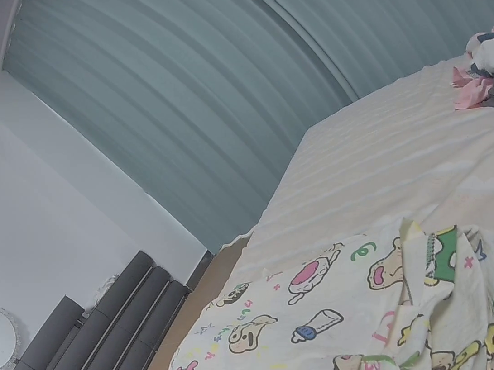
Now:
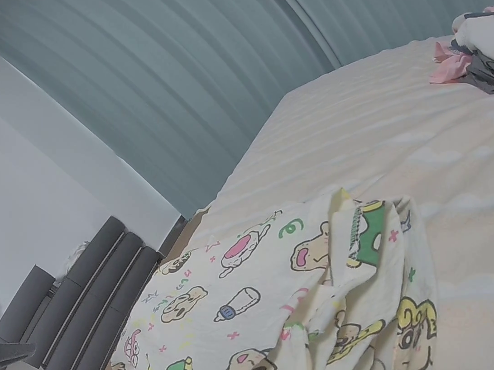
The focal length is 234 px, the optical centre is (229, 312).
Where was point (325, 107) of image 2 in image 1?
[355, 139]
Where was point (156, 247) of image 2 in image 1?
[184, 281]
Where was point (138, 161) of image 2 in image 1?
[166, 198]
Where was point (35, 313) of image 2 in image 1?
[62, 343]
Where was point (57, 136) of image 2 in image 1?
[88, 172]
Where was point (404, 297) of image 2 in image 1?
[491, 324]
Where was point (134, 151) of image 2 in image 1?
[162, 188]
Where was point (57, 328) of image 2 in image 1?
[84, 358]
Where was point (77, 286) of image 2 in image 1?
[106, 317]
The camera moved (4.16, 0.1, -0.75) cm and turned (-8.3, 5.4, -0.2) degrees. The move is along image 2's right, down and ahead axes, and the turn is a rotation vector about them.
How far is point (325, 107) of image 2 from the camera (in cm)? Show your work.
In image 1: (355, 139)
Lens distortion: too large to triangulate
Estimated depth ≈ 42.1 cm
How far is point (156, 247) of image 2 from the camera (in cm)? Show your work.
In image 1: (184, 281)
Lens distortion: small
Without the rotation = (184, 281) rotated by (8.3, -5.4, 0.2) degrees = (159, 244)
Parallax in x = 159 − 156 = 3 px, too small to triangulate
Estimated depth ≈ 190.8 cm
